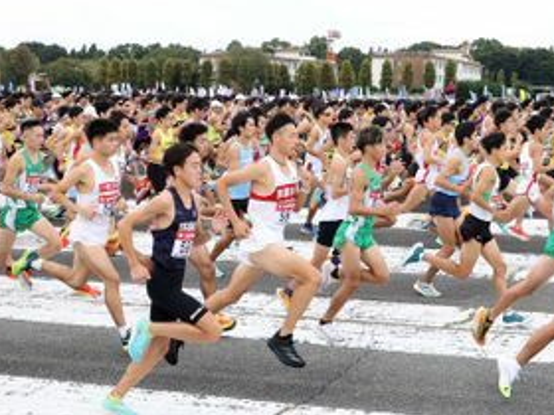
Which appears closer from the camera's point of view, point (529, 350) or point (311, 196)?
point (529, 350)

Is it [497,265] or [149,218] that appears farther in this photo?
[497,265]

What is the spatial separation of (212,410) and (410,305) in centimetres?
354

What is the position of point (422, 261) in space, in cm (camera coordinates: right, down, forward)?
(181, 68, 1162)

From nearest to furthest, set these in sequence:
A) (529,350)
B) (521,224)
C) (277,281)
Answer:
(529,350)
(277,281)
(521,224)

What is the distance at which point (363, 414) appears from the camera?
21.1ft

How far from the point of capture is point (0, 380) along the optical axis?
7358 mm

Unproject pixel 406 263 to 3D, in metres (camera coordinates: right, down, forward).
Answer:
(1.57, 0.68, 11.30)

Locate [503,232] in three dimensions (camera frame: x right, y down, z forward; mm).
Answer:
(3460, 379, 14146)

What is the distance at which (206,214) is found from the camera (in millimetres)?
10907

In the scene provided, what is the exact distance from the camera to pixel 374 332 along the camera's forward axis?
854cm

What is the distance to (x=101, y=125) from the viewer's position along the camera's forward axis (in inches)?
348

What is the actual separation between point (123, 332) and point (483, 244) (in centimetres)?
358

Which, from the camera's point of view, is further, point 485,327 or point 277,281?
point 277,281

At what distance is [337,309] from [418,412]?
2.19 meters

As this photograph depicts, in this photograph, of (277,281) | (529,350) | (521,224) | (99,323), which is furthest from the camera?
(521,224)

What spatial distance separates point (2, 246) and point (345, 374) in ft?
14.2

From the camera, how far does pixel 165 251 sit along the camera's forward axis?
6.64 metres

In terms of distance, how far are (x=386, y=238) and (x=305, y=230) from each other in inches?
52.9

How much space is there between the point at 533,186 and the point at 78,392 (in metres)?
6.70

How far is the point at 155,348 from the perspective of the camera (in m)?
6.45

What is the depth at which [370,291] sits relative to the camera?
1030 cm

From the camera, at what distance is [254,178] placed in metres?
7.91
